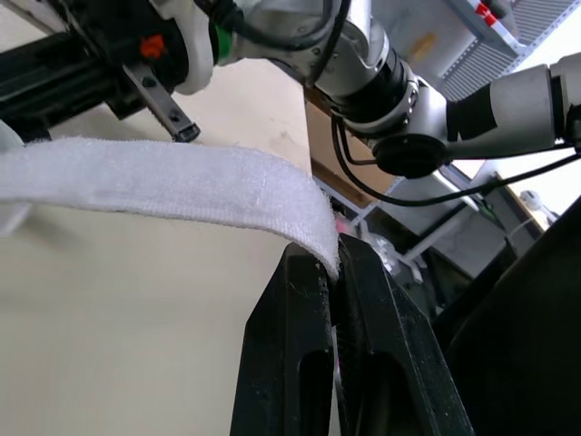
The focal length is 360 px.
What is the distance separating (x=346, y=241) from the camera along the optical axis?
8.3cm

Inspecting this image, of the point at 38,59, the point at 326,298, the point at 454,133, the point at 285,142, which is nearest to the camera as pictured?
the point at 326,298

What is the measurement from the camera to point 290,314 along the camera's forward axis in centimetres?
6.3

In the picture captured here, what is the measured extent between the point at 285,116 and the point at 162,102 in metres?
0.322

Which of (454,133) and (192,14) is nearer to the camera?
(192,14)

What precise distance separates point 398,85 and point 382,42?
40mm

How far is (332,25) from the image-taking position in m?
0.215

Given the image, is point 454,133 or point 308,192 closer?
point 308,192

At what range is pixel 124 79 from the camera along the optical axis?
0.173m

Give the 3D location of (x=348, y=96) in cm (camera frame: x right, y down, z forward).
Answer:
(4.5, -9.4, 27.5)

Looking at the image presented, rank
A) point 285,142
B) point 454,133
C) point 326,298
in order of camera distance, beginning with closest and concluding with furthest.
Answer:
point 326,298 < point 454,133 < point 285,142

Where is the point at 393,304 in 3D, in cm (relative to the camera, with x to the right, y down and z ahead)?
(1.9, 1.6, 6.5)

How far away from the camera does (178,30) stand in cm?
17.5

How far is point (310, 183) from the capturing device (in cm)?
8.0

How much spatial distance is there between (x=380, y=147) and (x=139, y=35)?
8.59 inches

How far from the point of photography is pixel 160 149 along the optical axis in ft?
0.243

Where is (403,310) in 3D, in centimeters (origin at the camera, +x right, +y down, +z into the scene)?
(2.1, 1.7, 6.6)

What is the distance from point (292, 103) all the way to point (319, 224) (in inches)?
19.05

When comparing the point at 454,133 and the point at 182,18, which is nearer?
the point at 182,18

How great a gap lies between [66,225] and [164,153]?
12.7 cm

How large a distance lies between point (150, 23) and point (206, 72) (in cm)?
3.8

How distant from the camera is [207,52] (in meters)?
0.188

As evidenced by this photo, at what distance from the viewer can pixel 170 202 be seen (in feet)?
0.217
